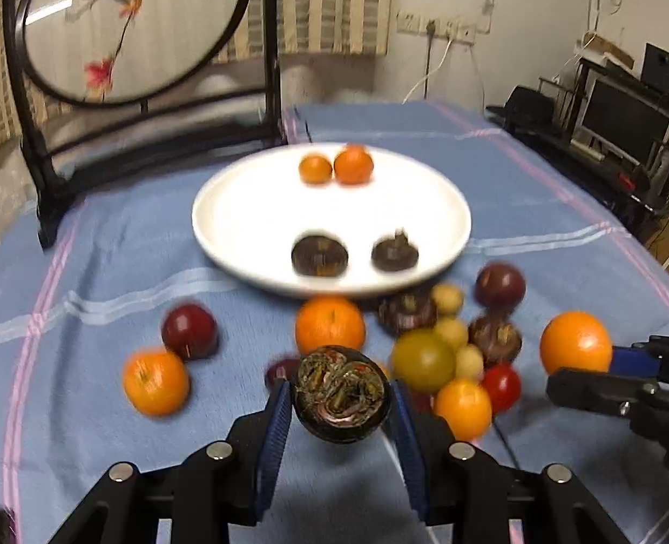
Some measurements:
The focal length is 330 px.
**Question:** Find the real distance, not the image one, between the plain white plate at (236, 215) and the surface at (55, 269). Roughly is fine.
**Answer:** 22 cm

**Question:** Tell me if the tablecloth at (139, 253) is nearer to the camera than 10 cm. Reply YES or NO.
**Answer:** NO

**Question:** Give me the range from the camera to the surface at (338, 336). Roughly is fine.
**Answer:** 19 cm

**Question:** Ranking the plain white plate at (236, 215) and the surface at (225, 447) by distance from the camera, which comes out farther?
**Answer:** The plain white plate at (236, 215)

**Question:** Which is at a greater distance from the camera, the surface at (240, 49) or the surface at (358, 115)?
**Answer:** The surface at (240, 49)

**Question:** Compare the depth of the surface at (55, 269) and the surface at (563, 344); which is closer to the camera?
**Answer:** The surface at (563, 344)

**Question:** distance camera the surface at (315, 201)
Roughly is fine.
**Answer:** 35 cm

